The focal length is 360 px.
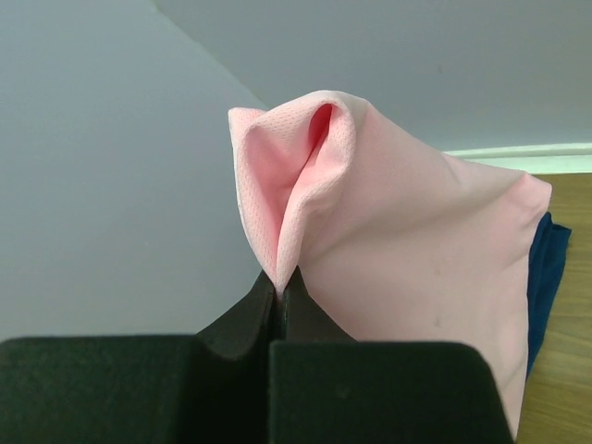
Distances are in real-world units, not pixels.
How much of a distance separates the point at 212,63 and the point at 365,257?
32.6 centimetres

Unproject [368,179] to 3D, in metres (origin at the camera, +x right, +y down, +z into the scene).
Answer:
(0.028, -0.018, 0.144)

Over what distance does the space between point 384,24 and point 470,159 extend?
0.209 metres

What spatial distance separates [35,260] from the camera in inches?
11.05

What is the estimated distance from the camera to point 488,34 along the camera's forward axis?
10.41 inches

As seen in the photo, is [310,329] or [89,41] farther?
[89,41]

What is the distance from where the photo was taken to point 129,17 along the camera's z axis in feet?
1.051

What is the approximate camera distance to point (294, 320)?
8.7 centimetres

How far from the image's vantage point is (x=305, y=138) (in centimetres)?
11.7

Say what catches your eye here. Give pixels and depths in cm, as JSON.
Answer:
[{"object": "light pink t-shirt", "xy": [407, 250], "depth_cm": 16.4}]

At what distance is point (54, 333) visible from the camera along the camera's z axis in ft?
0.964

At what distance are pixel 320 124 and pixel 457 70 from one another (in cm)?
25.1

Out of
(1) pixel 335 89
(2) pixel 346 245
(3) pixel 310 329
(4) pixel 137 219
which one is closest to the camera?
(3) pixel 310 329

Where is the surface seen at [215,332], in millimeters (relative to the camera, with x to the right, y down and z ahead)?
(-18, 24, 80)

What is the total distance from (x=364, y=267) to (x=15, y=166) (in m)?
0.270

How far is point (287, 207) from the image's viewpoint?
11.8 centimetres

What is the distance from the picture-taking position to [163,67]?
348mm

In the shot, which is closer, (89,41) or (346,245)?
(346,245)
